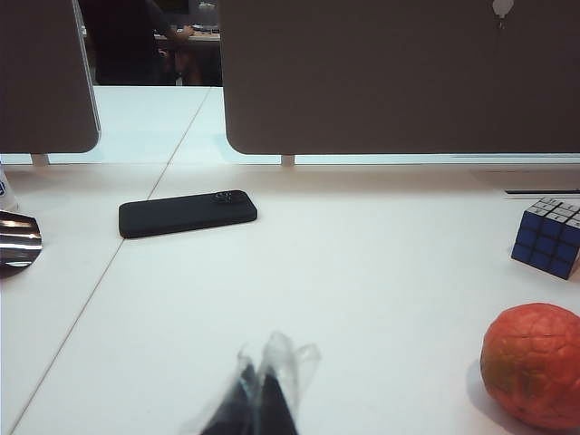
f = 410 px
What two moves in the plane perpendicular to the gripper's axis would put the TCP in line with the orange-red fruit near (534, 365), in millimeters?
145 millimeters right, 111 millimeters down.
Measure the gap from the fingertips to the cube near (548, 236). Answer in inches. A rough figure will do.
16 inches.
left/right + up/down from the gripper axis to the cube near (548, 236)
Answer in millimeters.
260 millimeters right, 139 millimeters down.
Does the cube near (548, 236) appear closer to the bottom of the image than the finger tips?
No.
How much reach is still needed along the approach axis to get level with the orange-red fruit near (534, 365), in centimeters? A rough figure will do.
10 centimeters.
